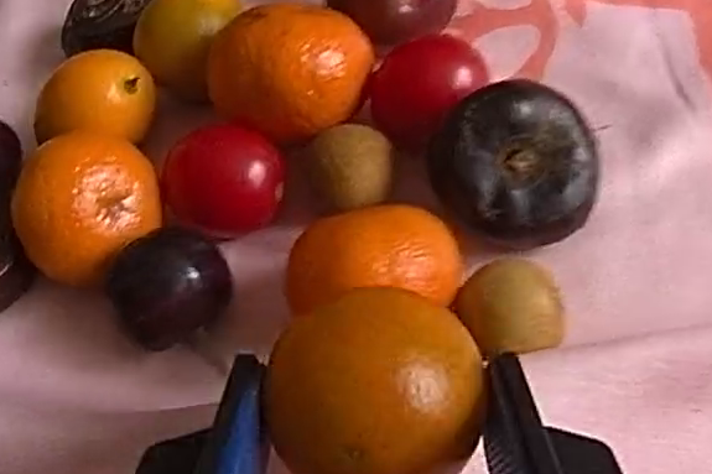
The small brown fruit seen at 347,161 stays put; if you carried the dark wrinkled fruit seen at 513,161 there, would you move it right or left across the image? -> left
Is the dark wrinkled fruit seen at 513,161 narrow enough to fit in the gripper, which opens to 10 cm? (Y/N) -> Y
